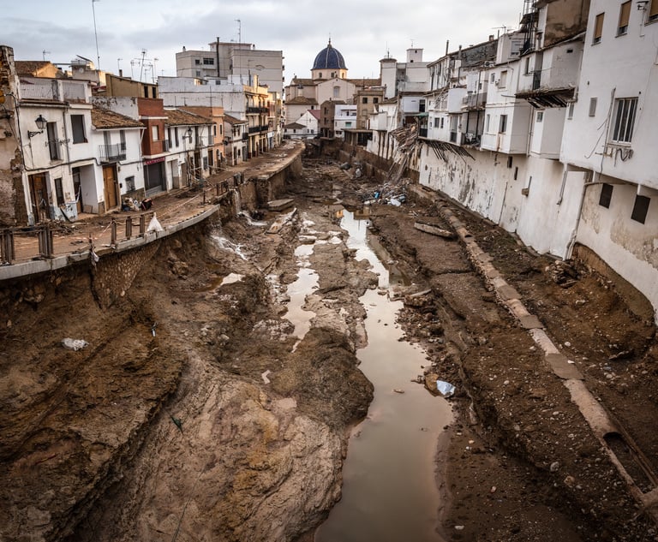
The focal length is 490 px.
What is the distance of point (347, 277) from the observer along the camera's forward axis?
87.5ft

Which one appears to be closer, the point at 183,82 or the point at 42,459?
the point at 42,459

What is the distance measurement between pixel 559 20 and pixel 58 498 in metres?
24.7

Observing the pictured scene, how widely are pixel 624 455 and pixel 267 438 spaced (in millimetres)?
8488

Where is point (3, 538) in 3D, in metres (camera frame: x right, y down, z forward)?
(-5.98, 4.92, 9.05)

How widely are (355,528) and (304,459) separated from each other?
6.79 feet

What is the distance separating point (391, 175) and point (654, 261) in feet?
136

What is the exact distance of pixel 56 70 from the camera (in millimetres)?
37156

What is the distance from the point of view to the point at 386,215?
4003 centimetres

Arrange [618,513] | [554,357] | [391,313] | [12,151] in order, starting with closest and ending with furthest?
[618,513] < [554,357] < [12,151] < [391,313]

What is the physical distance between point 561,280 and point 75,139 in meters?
21.9

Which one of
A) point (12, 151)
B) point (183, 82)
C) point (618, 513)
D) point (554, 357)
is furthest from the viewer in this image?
point (183, 82)

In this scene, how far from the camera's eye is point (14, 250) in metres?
13.4

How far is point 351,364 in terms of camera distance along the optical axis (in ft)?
57.3

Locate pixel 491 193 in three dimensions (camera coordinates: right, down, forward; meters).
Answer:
(10.19, -4.84, 30.91)

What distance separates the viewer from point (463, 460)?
523 inches

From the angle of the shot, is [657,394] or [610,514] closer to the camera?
[610,514]

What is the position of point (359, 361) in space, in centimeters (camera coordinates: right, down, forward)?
(114, 342, 1853)

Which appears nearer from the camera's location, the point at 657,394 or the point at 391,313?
the point at 657,394

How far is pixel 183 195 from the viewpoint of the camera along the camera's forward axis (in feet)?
103

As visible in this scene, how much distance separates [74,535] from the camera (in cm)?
966

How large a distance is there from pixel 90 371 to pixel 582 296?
1637 cm

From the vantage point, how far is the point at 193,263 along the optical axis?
2314 cm
